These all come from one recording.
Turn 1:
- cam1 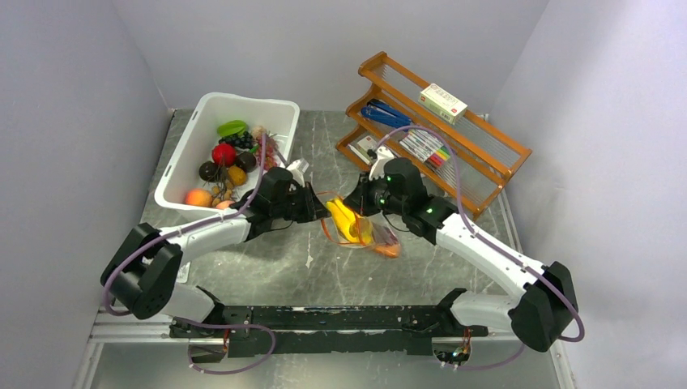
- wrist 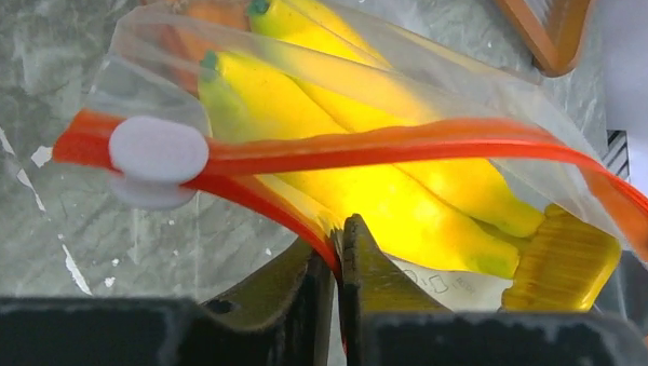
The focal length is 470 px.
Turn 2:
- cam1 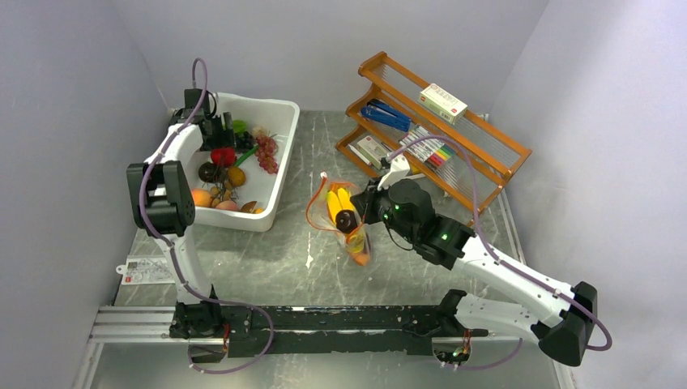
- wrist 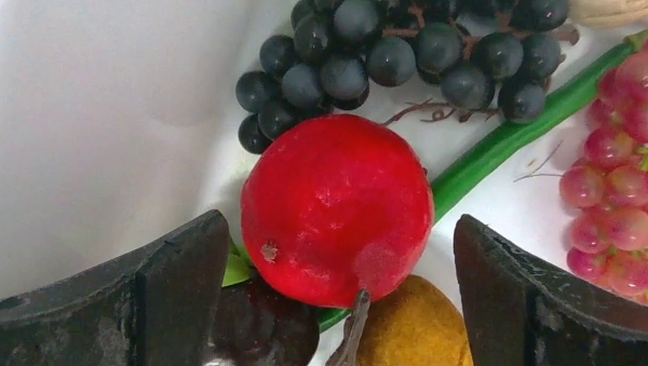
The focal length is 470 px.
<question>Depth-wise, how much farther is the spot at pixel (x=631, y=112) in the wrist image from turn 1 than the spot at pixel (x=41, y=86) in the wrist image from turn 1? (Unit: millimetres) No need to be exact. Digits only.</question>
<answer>427</answer>
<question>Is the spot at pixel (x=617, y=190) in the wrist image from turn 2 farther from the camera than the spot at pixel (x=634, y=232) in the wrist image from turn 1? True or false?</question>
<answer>True</answer>
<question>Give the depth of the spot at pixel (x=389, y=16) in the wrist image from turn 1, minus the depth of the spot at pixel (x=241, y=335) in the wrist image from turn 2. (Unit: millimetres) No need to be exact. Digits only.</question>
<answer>116</answer>
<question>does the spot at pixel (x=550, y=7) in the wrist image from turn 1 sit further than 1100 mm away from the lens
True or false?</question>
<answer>False</answer>
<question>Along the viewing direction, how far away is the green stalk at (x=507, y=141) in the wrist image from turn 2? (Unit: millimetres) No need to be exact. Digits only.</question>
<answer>202</answer>
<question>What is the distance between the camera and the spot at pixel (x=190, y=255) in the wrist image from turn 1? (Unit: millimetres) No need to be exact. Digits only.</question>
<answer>233</answer>
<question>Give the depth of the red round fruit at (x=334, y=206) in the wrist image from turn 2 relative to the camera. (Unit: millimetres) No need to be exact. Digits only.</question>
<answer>157</answer>
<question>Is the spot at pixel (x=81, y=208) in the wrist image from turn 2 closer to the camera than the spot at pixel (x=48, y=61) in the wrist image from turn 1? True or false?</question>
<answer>False</answer>
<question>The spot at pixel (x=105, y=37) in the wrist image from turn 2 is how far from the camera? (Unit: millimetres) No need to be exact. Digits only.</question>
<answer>209</answer>
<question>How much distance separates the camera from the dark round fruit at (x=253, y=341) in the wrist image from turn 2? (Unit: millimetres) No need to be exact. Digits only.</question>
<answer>185</answer>
